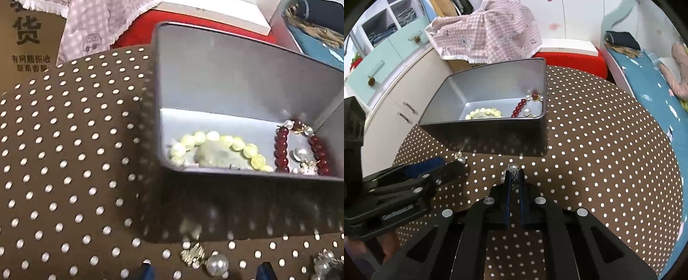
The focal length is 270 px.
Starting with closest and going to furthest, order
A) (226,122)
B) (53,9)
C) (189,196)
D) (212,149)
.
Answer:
1. (189,196)
2. (212,149)
3. (226,122)
4. (53,9)

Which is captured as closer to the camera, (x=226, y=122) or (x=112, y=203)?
(x=112, y=203)

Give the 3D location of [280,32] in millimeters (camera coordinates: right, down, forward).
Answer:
(540, -597, 1282)

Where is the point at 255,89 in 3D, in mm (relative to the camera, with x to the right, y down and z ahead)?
(56, -36, 177)

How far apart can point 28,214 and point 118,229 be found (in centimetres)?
5.2

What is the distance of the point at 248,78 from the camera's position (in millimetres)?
170

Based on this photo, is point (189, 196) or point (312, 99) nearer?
point (189, 196)

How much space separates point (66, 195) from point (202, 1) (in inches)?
49.85

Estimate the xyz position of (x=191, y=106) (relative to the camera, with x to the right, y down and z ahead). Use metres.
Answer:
(0.013, -0.024, 0.189)

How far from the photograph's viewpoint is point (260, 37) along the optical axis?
3.850ft

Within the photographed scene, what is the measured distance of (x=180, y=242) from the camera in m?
0.134

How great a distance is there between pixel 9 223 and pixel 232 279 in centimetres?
12.5

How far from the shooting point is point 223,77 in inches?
6.65

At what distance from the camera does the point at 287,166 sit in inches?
6.92

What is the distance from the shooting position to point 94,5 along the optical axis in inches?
23.85

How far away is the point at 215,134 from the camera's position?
17.3 cm

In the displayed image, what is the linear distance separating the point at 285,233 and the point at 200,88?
4.15 inches

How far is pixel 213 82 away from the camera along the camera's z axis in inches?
6.80

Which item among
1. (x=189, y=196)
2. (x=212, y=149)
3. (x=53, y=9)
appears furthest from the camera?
(x=53, y=9)

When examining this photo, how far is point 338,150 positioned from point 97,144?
17.0cm

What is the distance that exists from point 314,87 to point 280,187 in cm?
11.6

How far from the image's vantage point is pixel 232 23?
1153mm
